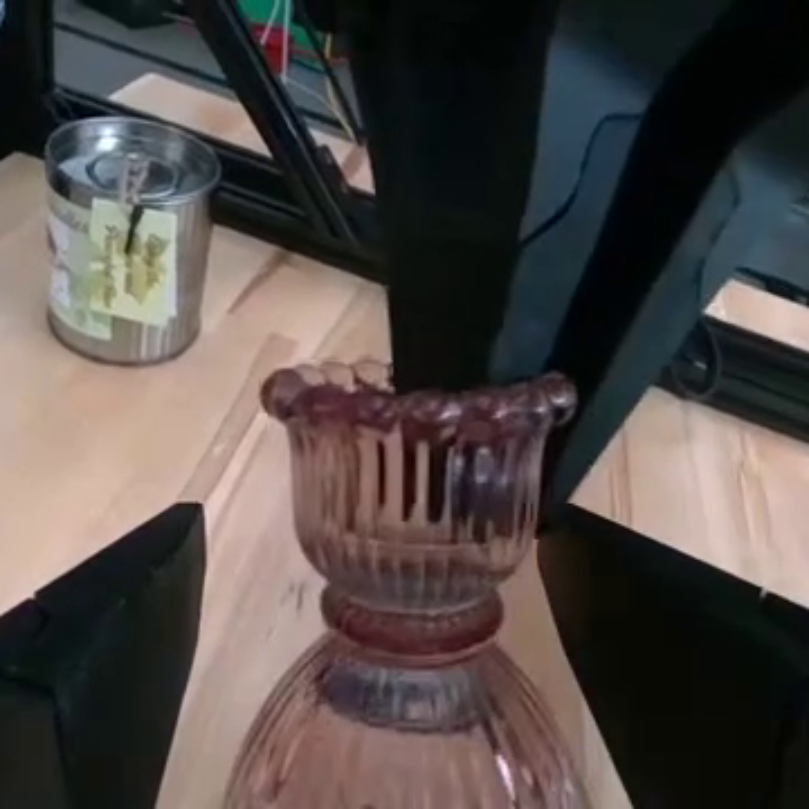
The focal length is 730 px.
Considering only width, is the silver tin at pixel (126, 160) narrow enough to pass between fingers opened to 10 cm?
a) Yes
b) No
a

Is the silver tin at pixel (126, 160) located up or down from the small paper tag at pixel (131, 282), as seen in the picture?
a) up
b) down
a

